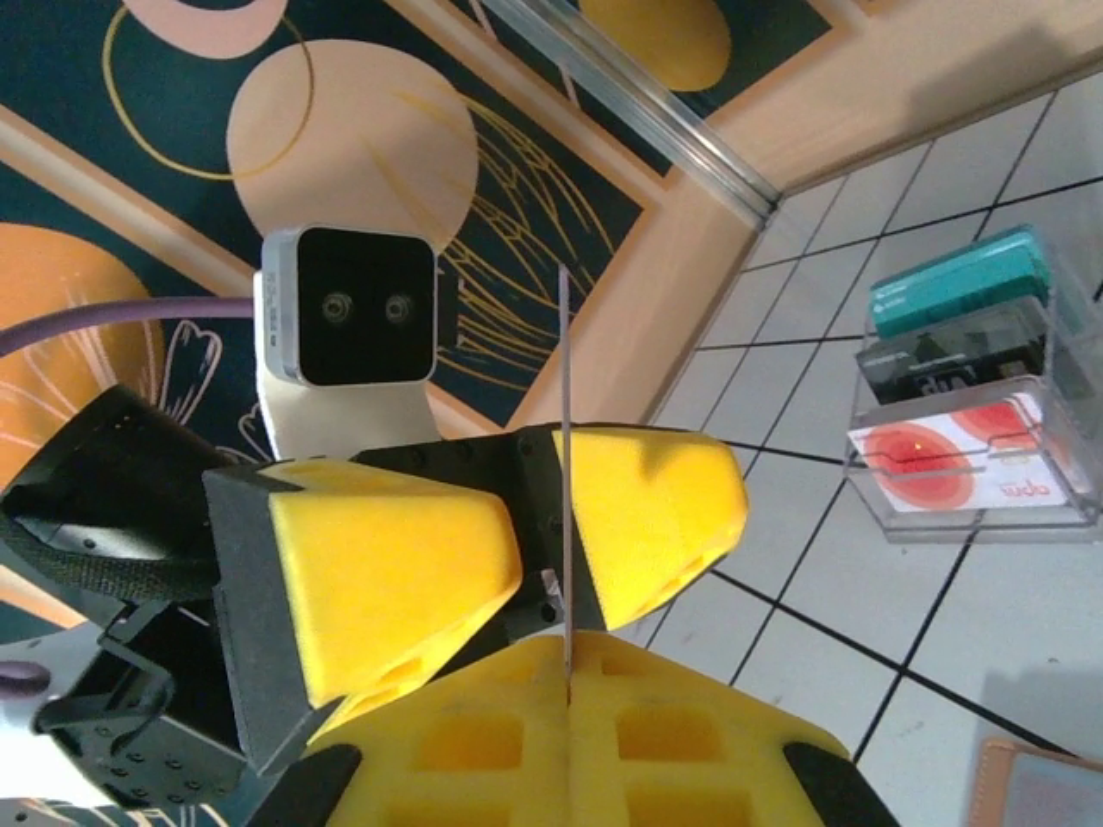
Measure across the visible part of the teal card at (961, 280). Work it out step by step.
Actual size: about 8.5 cm
Opposite edges: (870, 299), (1049, 263)
Apparent size = sqrt((1049 - 870)^2 + (299 - 263)^2) = 183 px
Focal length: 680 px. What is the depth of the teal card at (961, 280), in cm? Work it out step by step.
Depth = focal length * actual size / apparent size = 680 * 8.5 / 183 = 31.6 cm
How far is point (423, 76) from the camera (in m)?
0.717
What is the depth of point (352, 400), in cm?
19.2
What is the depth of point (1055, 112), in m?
0.447
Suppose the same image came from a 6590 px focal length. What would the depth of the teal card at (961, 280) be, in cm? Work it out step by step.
Depth = focal length * actual size / apparent size = 6590 * 8.5 / 183 = 306.1 cm
